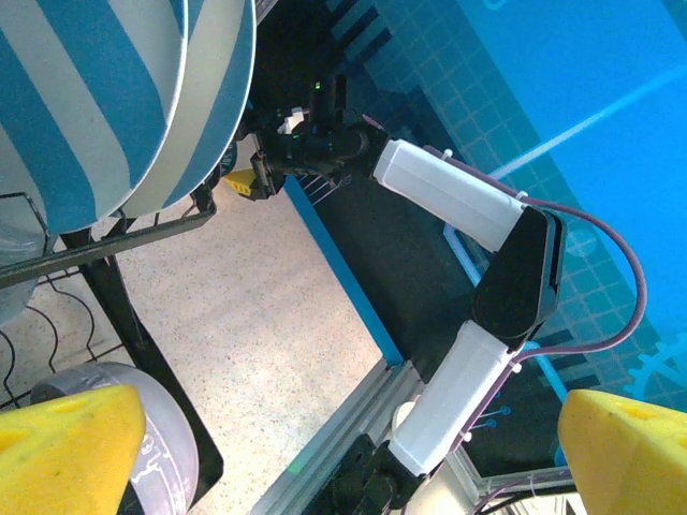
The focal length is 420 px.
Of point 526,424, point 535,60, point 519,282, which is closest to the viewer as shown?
point 519,282

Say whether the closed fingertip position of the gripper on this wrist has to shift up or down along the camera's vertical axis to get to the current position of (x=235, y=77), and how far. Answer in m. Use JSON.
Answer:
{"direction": "up", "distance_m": 0.127}

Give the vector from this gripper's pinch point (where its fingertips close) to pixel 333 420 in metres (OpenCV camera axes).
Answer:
(-0.017, 0.211, 0.535)

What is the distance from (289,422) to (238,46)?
0.490m

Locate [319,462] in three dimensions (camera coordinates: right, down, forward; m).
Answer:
(-0.033, 0.285, 0.575)

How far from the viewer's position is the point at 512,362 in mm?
429

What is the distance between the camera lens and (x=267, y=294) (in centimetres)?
64.5

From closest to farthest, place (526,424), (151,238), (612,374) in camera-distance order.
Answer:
(151,238) → (612,374) → (526,424)

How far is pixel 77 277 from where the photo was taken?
432 mm

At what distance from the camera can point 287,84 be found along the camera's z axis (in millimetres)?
801

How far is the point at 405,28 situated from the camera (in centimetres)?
66.4

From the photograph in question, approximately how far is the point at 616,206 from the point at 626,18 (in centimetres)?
24.2

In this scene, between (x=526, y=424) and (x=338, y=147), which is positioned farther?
(x=526, y=424)

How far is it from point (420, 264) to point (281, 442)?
389mm

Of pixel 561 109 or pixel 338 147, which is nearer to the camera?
pixel 338 147

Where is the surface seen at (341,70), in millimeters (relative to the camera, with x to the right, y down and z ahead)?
(-3, -331, 737)

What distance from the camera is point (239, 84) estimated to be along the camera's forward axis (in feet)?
0.701

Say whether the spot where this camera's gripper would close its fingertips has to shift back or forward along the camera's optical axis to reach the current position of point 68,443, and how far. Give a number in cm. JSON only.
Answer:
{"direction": "back", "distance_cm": 2.3}

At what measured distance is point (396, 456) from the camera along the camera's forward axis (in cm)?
48.7

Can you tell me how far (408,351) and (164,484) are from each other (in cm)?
60.6

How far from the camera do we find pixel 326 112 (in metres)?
0.542

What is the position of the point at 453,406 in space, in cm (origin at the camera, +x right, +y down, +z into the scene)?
(11.9, 16.1, 44.9)

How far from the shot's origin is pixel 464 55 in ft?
2.076

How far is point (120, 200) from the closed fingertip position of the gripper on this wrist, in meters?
0.163

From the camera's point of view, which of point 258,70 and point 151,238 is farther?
point 258,70

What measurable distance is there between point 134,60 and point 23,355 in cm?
31.9

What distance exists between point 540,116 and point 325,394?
52.2 centimetres
